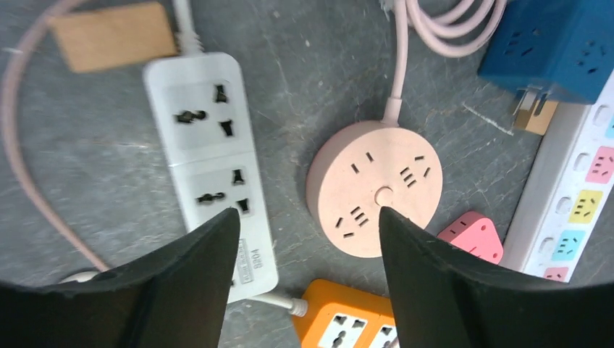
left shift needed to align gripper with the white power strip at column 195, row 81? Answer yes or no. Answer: Yes
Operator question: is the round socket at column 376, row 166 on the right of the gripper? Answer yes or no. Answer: Yes
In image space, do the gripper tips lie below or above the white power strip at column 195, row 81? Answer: Below
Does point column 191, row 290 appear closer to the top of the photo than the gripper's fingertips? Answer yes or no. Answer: No
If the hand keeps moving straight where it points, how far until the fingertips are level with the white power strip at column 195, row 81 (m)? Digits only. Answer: 0.063
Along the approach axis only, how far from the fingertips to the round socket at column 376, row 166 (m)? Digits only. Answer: 0.061
